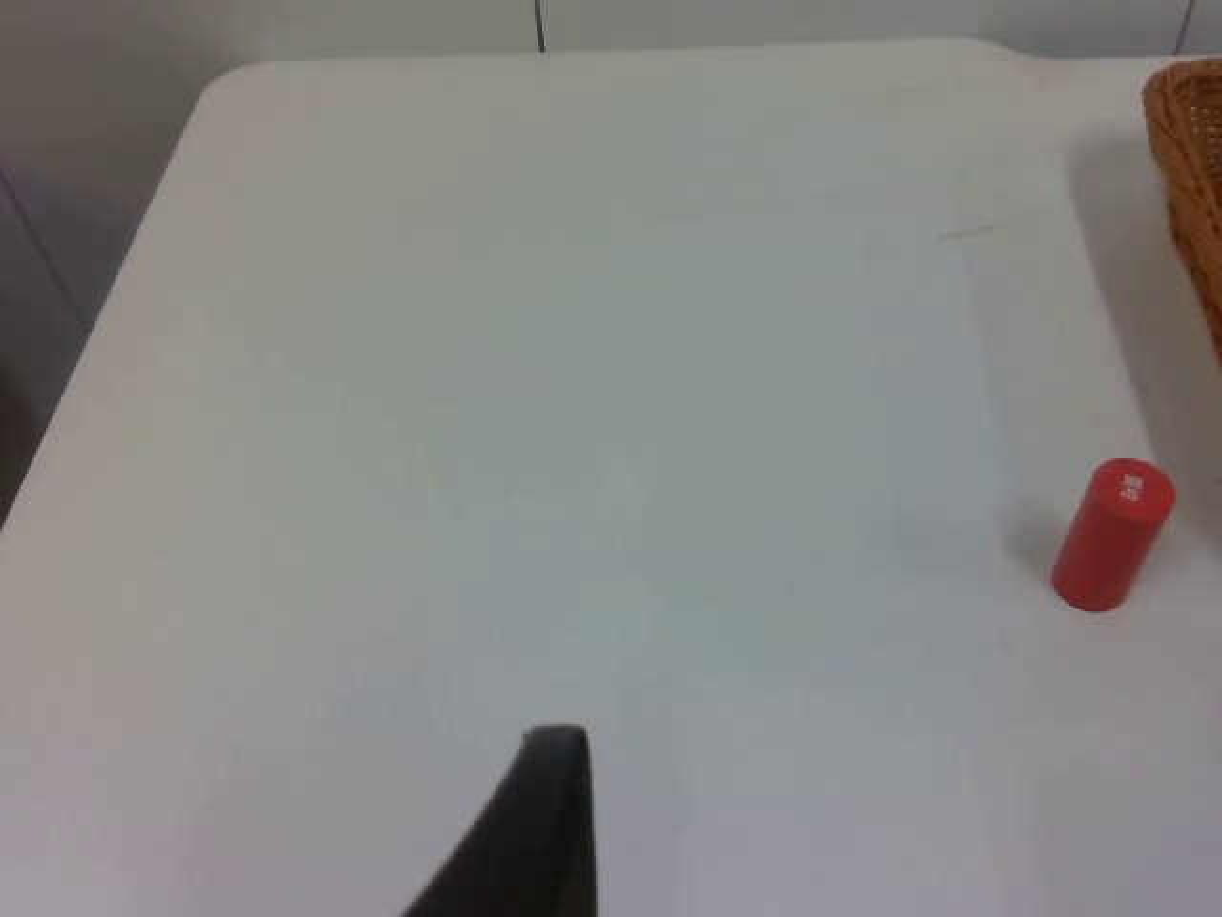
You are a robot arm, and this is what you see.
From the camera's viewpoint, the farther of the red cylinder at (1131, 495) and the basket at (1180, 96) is the basket.
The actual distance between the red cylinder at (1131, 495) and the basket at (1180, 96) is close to twenty-eight centimetres.
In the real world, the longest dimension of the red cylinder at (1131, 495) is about six centimetres.
